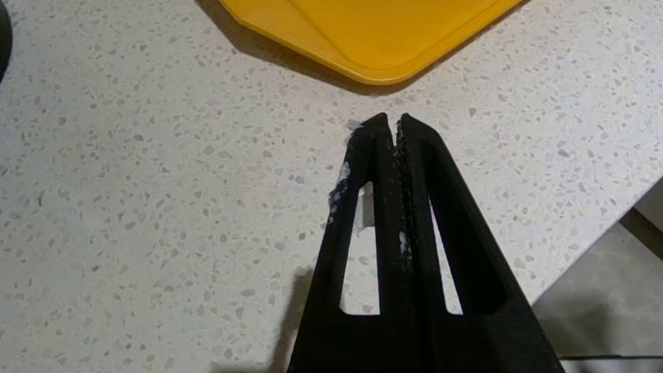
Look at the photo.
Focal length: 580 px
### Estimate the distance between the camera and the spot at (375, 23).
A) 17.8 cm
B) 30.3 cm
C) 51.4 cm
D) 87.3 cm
B

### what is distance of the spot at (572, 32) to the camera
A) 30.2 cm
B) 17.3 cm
A

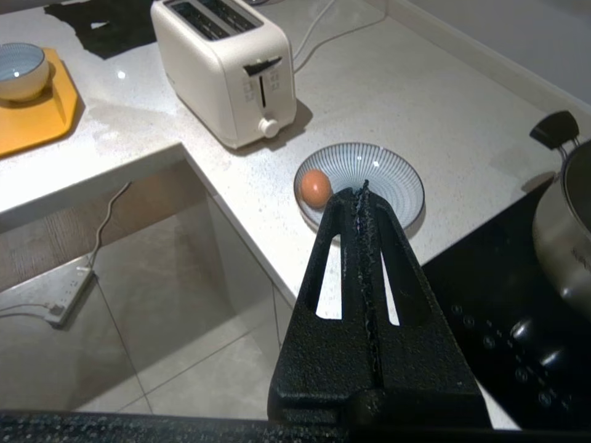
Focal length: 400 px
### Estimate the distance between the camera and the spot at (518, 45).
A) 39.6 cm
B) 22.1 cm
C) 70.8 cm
C

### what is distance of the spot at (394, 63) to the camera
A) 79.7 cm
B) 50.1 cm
A

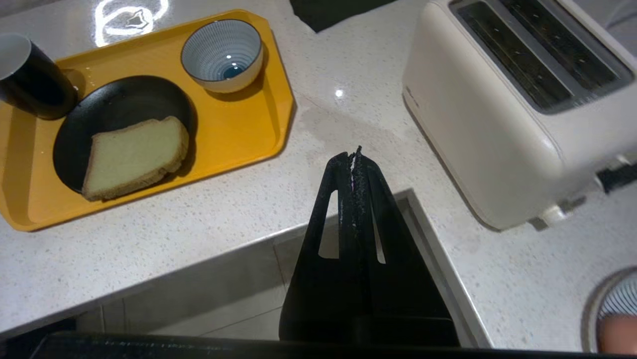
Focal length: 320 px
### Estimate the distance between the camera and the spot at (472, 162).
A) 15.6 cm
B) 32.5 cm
B

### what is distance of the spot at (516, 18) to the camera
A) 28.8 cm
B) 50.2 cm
A

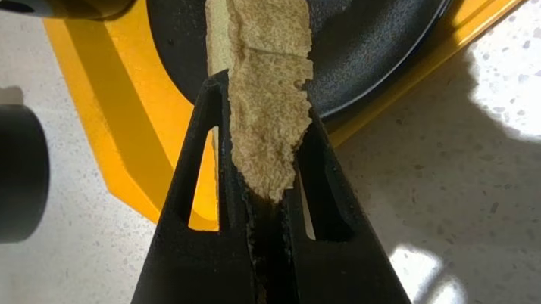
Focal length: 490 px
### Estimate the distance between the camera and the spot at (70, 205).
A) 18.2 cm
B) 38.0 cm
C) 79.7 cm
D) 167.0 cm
B

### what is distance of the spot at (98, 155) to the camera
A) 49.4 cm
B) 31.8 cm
B

